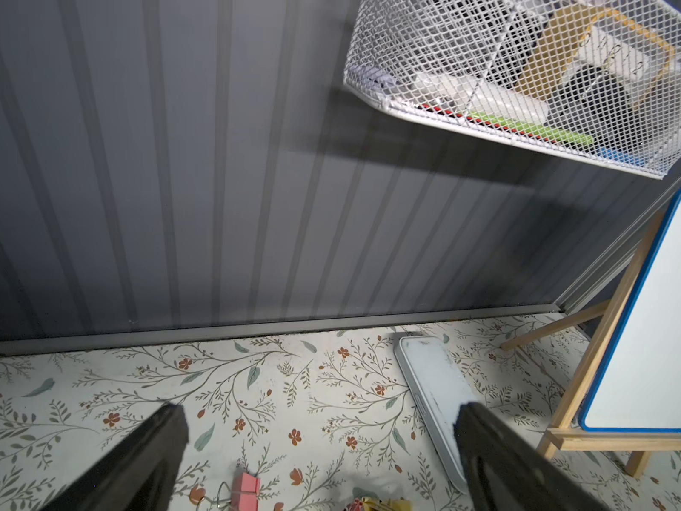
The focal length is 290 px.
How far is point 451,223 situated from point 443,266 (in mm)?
97

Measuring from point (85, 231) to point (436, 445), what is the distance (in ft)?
1.651

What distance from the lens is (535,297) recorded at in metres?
0.762

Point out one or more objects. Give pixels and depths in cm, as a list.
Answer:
- back wall (218, 177): 31.8 cm

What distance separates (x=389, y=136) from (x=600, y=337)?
0.341 metres

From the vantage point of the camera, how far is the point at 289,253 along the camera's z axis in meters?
0.420

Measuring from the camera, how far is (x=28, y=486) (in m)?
0.249

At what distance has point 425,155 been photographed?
394mm

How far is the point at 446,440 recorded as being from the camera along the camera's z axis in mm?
384

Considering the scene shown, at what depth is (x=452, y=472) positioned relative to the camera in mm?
372

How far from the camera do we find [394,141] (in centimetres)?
36.7

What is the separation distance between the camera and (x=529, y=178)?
1.602ft

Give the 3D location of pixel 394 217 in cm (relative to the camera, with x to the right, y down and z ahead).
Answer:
(8.1, -5.4, 44.5)

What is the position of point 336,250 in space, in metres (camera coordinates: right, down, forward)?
(-0.007, -0.007, 0.447)

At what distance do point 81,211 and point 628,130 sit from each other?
1.936ft

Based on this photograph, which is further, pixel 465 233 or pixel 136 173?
pixel 465 233

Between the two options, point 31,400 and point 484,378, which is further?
point 484,378

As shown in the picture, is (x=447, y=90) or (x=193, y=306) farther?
(x=193, y=306)
